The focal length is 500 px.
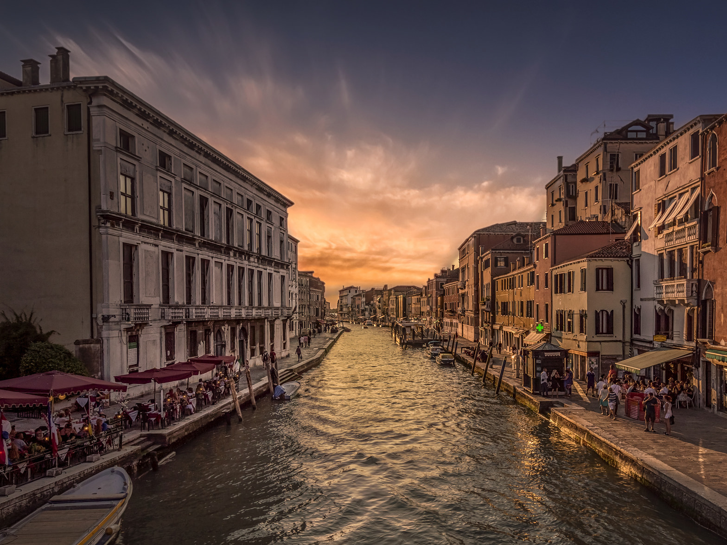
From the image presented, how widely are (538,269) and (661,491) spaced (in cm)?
2817

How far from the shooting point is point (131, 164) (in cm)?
2745

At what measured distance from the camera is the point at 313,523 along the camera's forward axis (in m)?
14.2

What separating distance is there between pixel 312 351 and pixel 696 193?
153 ft

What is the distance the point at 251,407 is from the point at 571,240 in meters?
24.9

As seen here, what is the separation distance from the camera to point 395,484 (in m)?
17.1

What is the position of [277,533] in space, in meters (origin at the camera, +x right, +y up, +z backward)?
(-2.28, -7.06, -13.60)

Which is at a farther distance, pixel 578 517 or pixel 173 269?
pixel 173 269

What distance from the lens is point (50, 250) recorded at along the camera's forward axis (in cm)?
2584

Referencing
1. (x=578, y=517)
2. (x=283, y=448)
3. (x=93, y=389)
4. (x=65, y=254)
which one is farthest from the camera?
(x=65, y=254)

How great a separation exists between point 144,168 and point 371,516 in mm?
22710

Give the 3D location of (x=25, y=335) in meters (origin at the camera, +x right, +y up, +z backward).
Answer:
(-15.28, -2.86, -23.63)

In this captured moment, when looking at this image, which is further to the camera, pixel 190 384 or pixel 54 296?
pixel 190 384

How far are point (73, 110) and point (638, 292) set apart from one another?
3184 cm

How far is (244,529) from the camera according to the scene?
1383 cm

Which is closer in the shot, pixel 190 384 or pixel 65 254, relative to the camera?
pixel 65 254

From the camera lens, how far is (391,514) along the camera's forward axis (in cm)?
1482

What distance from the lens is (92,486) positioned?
1371 cm

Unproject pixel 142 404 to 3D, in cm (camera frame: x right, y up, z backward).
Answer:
(-939, -565, -2192)

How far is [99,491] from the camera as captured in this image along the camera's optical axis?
1345 centimetres

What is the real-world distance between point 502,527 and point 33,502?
12.5m

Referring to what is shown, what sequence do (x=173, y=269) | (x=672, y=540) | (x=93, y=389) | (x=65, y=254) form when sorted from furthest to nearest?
1. (x=173, y=269)
2. (x=65, y=254)
3. (x=93, y=389)
4. (x=672, y=540)

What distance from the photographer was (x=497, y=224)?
74.2 metres
